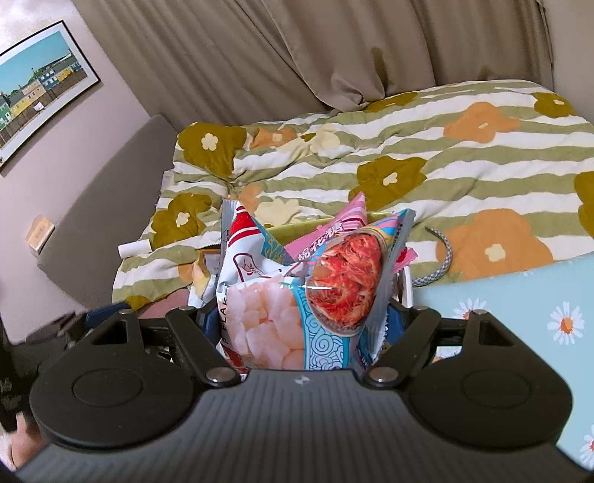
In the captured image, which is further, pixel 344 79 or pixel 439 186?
pixel 344 79

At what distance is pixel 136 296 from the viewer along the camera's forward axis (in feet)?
2.439

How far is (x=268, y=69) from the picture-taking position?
1.150 m

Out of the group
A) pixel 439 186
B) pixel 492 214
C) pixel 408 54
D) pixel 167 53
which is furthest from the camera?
pixel 167 53

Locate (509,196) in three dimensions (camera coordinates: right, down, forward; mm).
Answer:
(523, -80, 542)

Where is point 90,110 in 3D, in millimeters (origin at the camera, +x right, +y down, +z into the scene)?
(-1048, -592, 991)

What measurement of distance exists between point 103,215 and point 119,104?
0.672 metres

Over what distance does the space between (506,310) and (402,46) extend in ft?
3.652

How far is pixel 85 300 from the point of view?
839mm

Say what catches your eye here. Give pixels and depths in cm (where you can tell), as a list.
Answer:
- white-and-blue shrimp flake bag (297, 297): 10.0 cm
- pink bag (334, 230)
- grey headboard (111, 207): 100.0 cm
- braided cord (449, 255)
- small white roll (136, 246): 88.8 cm

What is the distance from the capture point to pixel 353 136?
96.4 cm

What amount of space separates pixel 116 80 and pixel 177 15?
526mm

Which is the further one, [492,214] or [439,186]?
[439,186]

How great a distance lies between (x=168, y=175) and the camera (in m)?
1.238

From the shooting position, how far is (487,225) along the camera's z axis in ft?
1.723

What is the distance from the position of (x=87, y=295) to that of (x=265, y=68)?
4.180 ft

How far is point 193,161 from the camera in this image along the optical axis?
109.9 centimetres

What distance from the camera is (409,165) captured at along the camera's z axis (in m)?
0.744
